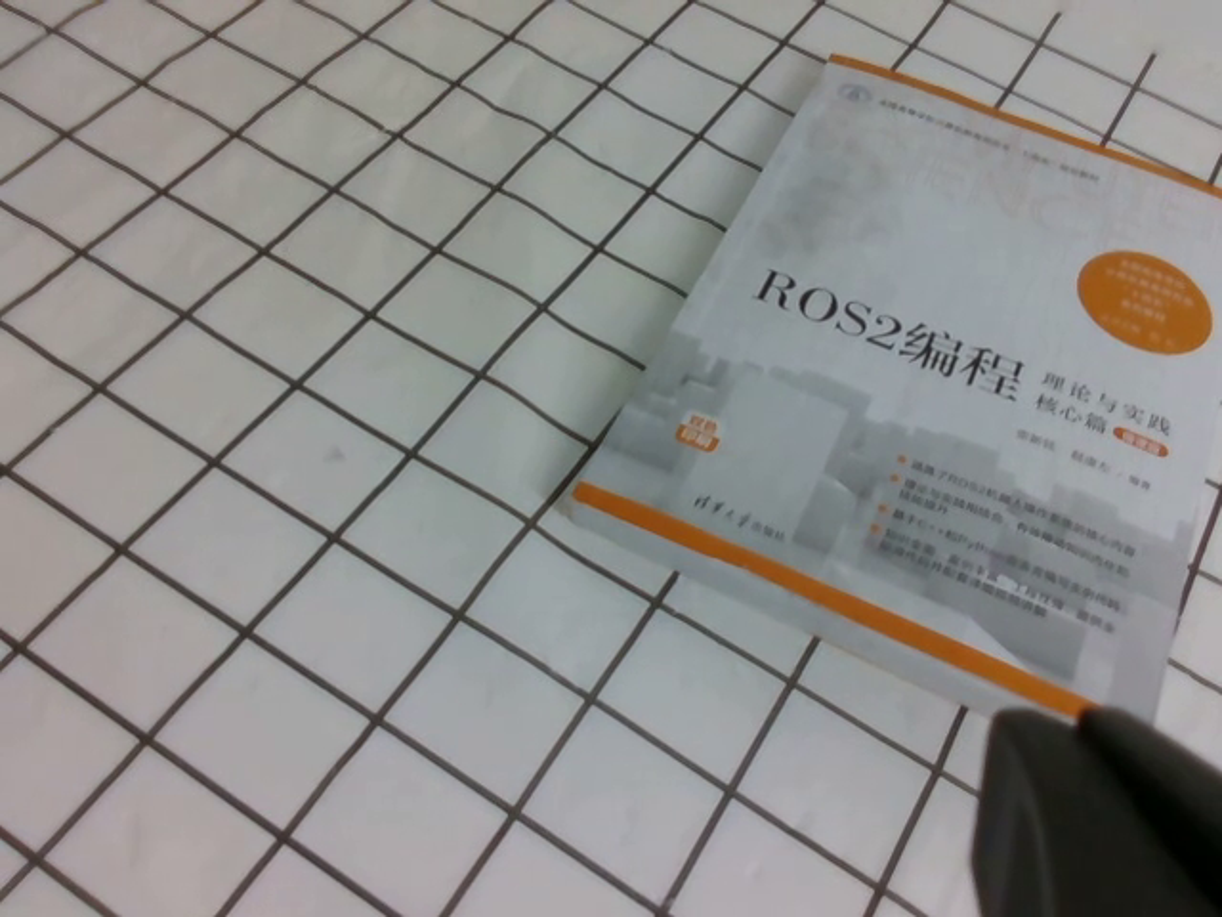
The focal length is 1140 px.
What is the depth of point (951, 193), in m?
0.463
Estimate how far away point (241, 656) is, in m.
0.340
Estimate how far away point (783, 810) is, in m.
0.334
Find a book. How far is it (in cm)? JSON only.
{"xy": [919, 419], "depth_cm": 39.7}
